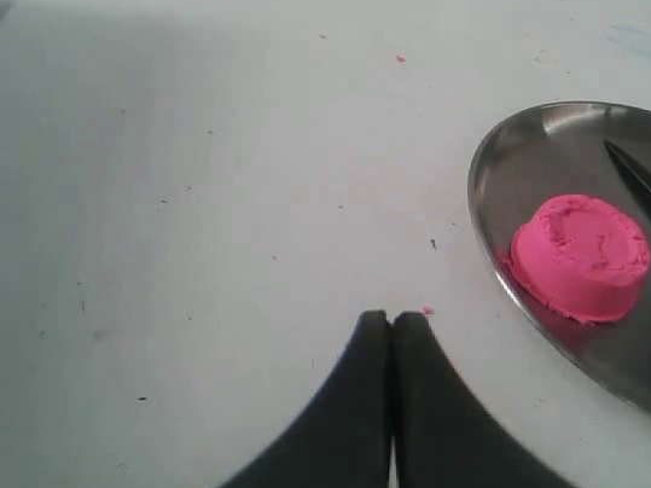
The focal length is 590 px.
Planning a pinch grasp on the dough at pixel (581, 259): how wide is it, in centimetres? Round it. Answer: 7 centimetres.
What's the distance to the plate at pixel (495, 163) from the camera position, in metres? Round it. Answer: 0.38 metres.
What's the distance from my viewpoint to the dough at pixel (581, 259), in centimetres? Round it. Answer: 30 centimetres.
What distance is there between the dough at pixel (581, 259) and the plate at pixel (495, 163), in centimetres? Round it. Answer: 10 centimetres.
